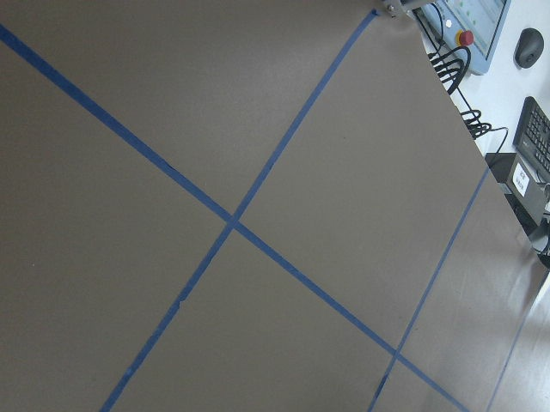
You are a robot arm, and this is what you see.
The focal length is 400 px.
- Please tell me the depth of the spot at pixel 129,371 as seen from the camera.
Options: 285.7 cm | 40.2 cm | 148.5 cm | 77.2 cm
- 40.2 cm
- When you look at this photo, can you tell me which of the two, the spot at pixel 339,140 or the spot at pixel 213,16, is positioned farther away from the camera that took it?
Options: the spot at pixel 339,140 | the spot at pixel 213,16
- the spot at pixel 339,140
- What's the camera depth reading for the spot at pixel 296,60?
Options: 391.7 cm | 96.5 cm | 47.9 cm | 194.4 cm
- 47.9 cm
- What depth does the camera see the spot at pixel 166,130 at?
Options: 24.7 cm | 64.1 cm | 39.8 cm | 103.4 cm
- 39.8 cm
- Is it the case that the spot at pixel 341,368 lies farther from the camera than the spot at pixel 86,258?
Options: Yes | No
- Yes
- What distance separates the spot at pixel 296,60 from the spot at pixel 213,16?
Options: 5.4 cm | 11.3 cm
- 11.3 cm
